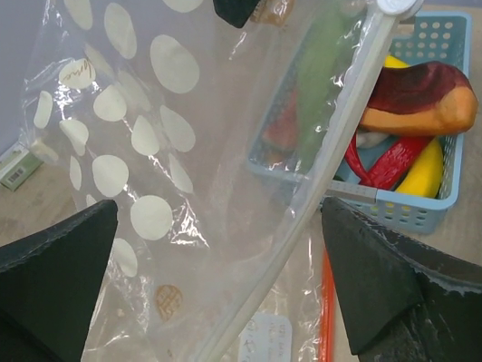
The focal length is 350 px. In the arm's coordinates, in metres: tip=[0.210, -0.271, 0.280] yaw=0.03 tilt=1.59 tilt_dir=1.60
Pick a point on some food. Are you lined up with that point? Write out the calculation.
Food: pixel (423, 99)
Spot straight below the gripper: (304, 355)
Offset right in the image ≈ 0.165 m
Offset up in the image ≈ 0.198 m
Image right, in the arm's axes = (cos(yaw), sin(yaw)) = (cos(0.03), sin(0.03)) = (1.000, 0.030)
Image up, in the arm's axes = (-sin(yaw), cos(yaw)) = (-0.030, 1.000)
Move = offset right · image right + offset up · image up = 0.165 · (1.000, 0.030) + 0.198 · (-0.030, 1.000) = (0.159, 0.203) m
New position = tip + move = (0.210, -0.271) + (0.159, 0.203) = (0.369, -0.068) m
Length of the move = √(0.159² + 0.203²) = 0.258 m
Lined up (within 0.02 m)? 0.258 ≥ 0.02, so no
